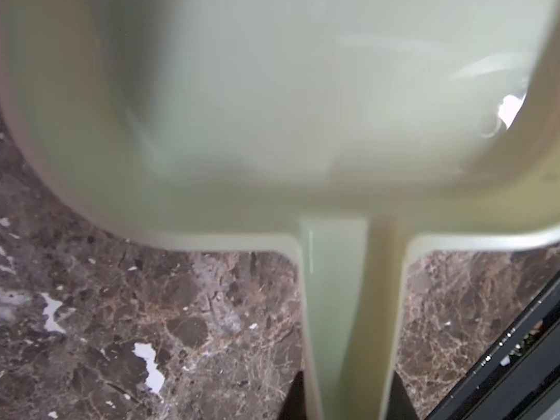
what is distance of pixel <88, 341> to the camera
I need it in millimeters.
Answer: About 165 millimetres
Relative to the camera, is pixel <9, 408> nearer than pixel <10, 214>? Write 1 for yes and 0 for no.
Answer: 0
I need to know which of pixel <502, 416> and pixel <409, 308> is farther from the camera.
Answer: Pixel <502, 416>
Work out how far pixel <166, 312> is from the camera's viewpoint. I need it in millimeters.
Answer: About 154 millimetres
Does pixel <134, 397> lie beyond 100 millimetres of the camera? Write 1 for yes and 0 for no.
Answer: 1
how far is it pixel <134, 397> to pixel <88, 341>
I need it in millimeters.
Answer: About 36 millimetres
